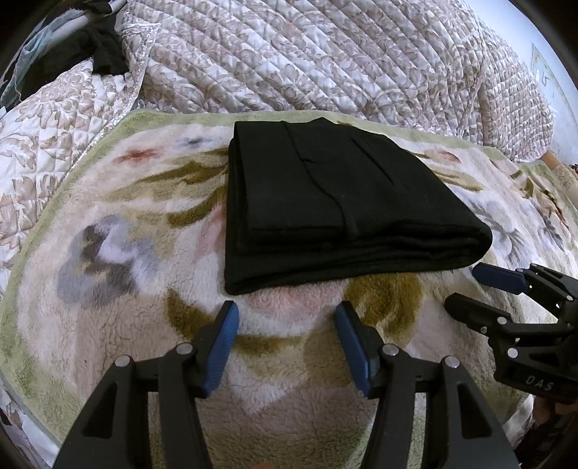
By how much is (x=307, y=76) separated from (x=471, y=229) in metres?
0.39

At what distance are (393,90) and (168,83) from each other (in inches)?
17.71

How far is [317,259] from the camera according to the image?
0.398 feet

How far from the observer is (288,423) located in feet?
0.26

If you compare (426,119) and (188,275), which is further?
(426,119)

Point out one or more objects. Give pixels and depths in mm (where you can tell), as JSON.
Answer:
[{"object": "black pants", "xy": [336, 202], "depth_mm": 123}, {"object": "fleece floral blanket", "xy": [119, 325], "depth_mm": 96}, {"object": "quilted floral bedspread", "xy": [325, 54]}]

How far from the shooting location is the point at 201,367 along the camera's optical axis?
0.217 feet

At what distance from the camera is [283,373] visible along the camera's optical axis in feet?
0.31

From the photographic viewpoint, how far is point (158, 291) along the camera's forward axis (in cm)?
12.0

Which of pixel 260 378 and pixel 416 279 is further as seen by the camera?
pixel 416 279

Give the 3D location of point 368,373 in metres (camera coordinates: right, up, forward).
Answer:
(0.029, -0.044, 0.065)

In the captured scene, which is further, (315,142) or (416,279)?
(315,142)

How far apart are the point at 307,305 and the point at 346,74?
0.44 metres

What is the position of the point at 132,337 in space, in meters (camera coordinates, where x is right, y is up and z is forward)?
(-0.085, -0.050, 0.094)

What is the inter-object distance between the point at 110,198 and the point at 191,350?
7.23 inches

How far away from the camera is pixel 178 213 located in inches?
6.64

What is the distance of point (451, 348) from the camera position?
0.323 feet

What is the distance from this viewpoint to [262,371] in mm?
95
